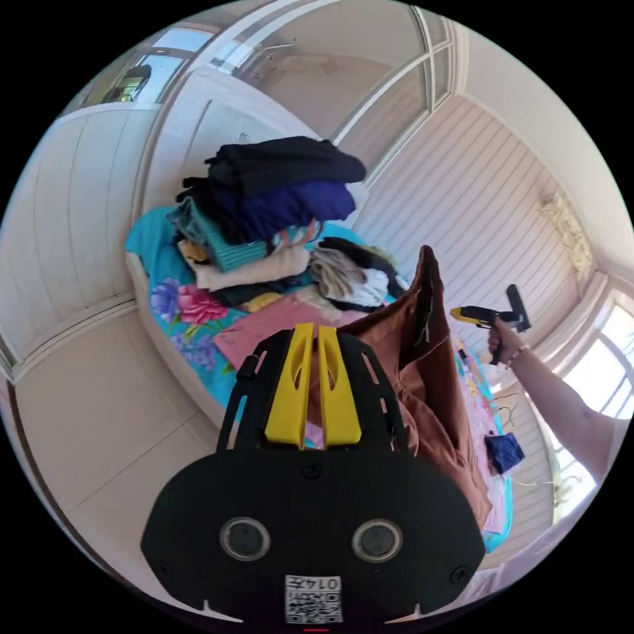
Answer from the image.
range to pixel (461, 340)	1.7 m
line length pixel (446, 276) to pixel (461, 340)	0.7 m
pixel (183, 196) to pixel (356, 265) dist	0.5 m
